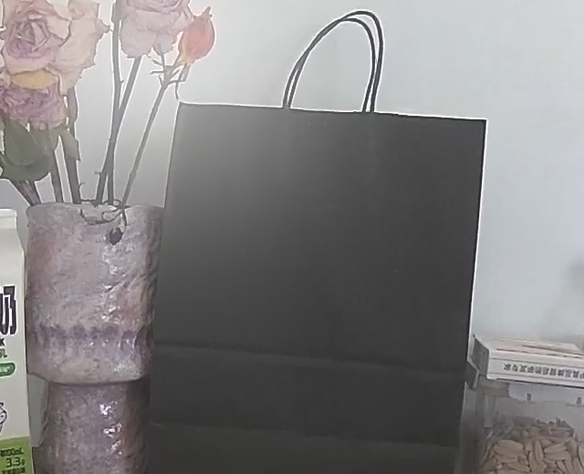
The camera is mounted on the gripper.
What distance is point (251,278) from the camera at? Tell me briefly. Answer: About 541mm.
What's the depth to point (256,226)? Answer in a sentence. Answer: The depth is 544mm.
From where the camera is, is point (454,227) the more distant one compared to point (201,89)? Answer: no
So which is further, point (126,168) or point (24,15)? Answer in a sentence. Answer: It would be point (126,168).
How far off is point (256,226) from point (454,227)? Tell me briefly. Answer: 155mm or so.
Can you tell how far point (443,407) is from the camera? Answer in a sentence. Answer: Its depth is about 516mm.
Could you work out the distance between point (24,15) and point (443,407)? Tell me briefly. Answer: Best guess: 436mm.
